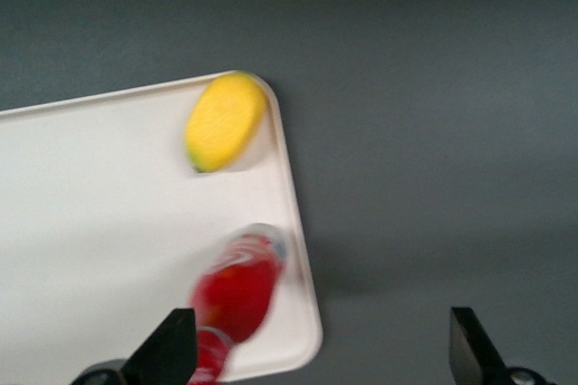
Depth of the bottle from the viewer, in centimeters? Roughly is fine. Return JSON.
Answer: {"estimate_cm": 26}
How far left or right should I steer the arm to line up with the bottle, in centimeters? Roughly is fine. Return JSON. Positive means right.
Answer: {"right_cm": -6}
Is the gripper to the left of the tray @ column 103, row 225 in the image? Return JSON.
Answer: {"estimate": false}
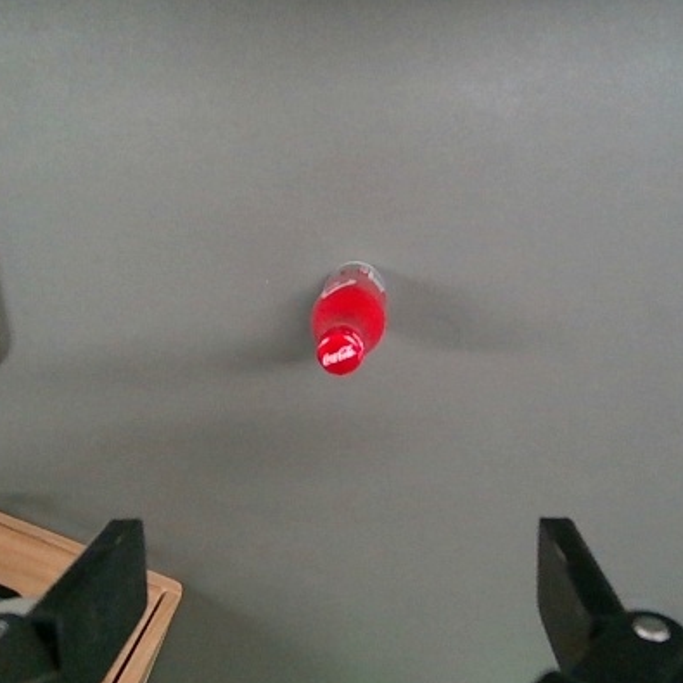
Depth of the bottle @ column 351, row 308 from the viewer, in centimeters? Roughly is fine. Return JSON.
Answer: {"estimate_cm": 46}
